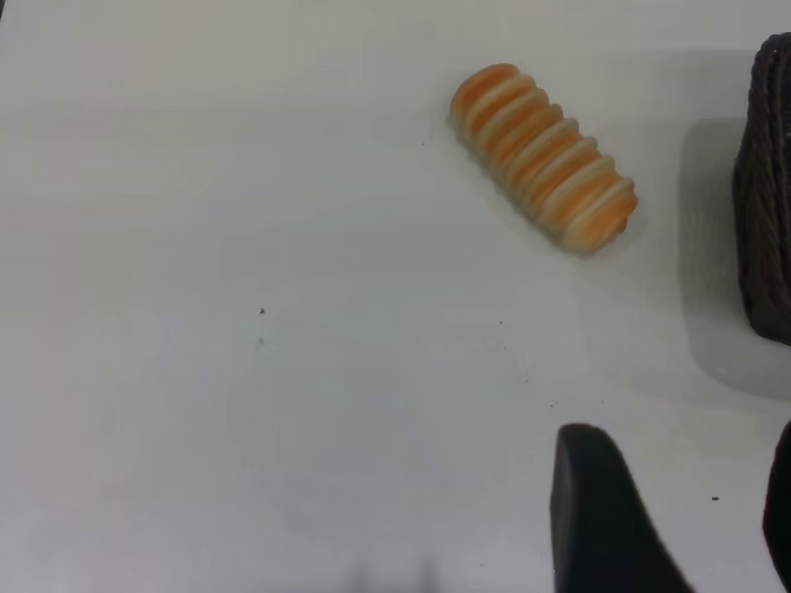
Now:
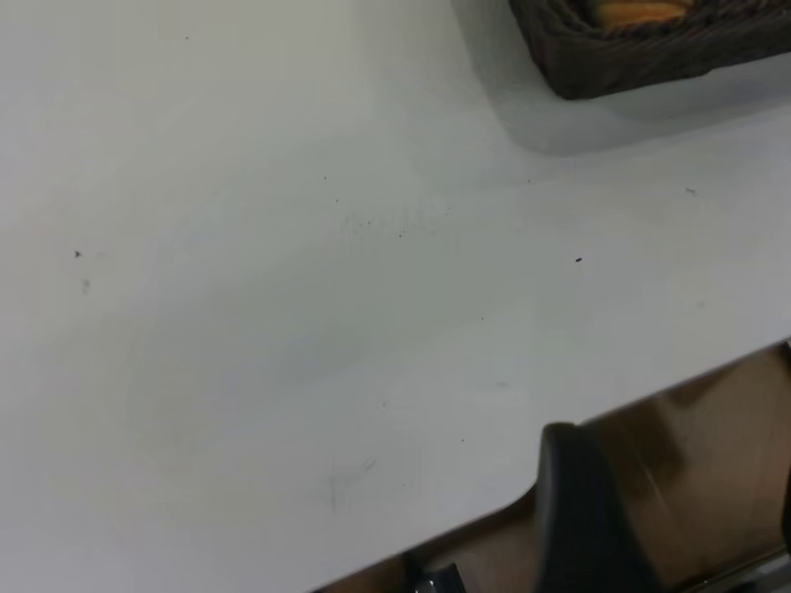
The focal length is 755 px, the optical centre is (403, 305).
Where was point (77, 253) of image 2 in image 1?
[261, 312]
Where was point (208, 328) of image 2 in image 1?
[348, 424]
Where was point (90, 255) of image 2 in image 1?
[271, 315]
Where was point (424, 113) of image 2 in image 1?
[616, 295]
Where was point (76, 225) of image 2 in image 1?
[270, 284]
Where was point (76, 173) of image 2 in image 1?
[287, 236]
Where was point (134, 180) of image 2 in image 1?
[333, 262]
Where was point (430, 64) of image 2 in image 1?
[638, 251]
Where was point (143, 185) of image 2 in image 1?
[340, 269]
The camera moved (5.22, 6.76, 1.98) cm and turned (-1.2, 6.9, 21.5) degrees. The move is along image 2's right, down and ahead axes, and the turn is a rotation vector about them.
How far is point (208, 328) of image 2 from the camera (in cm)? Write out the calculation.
Match in image 1: (348, 424)
Lens distortion: small
Without the rotation = (348, 424) rotated by (1.2, -6.9, -21.5) degrees = (303, 439)
Parallax in y = 439 − 328 = 111 px
Pixels from centre = 439 − 305 = 134 px
Depth = (focal length × move down − pixels from centre × move ahead) / parallax = (755 × 6.76 − 134 × 1.98) / 111 = (5103.8 − 265.32) / 111 = 4838.48 / 111 = 43.6 cm
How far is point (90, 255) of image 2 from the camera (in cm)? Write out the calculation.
Match in image 1: (271, 315)
Lens distortion: small
Without the rotation = (271, 315) rotated by (1.2, -6.9, -21.5) degrees = (188, 366)
Parallax in y = 366 − 255 = 111 px
Pixels from centre = 366 − 305 = 61 px
Depth = (focal length × move down − pixels from centre × move ahead) / parallax = (755 × 6.76 − 61 × 1.98) / 111 = (5103.8 − 120.78) / 111 = 4983.02 / 111 = 44.9 cm
